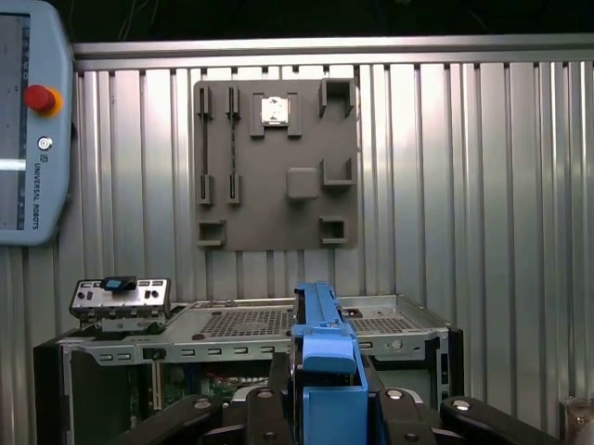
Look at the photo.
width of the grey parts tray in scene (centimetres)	20.1
